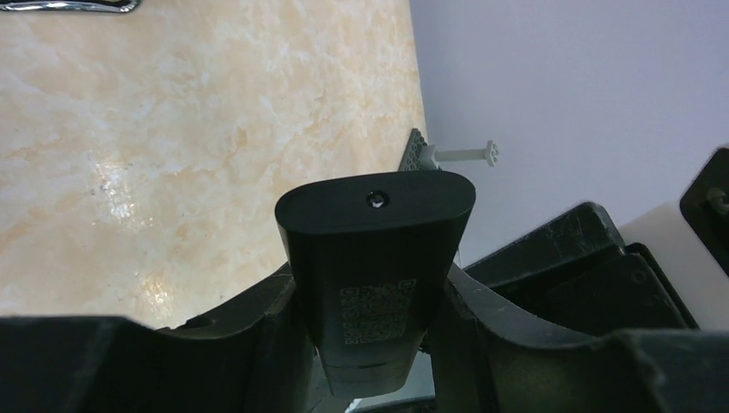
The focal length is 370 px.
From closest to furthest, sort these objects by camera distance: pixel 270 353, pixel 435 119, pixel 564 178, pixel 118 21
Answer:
pixel 270 353, pixel 118 21, pixel 564 178, pixel 435 119

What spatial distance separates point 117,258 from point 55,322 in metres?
0.312

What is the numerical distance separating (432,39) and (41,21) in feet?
2.063

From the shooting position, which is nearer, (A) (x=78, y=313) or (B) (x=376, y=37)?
(A) (x=78, y=313)

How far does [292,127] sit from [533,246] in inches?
13.55

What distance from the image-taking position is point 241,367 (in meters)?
0.061

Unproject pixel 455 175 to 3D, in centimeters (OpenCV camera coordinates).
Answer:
(2.1, -0.8, 9.1)

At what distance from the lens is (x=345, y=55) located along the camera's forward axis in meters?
0.520

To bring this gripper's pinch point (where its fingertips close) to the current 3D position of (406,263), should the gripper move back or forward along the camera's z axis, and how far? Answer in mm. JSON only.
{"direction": "back", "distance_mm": 58}

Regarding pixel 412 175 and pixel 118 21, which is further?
pixel 118 21

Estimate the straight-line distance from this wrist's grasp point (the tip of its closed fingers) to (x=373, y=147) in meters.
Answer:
0.450

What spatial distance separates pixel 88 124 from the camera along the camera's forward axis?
0.903 feet

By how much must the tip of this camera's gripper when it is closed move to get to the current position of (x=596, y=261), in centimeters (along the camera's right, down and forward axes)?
(9.3, 0.3, 0.2)

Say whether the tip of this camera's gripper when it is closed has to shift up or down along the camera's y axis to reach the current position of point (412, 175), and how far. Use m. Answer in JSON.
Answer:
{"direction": "up", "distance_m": 0.027}

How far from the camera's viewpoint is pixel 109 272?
0.289 m

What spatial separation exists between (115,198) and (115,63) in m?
0.106

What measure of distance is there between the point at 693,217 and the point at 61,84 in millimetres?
375

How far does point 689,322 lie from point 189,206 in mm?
354

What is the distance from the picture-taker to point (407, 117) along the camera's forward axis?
67.0 cm

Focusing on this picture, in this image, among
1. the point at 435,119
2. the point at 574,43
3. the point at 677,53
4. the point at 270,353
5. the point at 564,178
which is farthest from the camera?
the point at 435,119

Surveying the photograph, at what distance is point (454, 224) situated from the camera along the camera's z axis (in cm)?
8.4

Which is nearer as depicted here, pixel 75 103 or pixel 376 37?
pixel 75 103

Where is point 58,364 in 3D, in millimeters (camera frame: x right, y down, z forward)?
(-28, 14, 32)

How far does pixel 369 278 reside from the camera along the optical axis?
94 millimetres

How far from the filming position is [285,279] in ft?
0.343

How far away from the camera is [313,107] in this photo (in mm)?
472

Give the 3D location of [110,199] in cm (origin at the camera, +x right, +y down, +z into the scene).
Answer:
(-20.4, -0.6, 28.8)
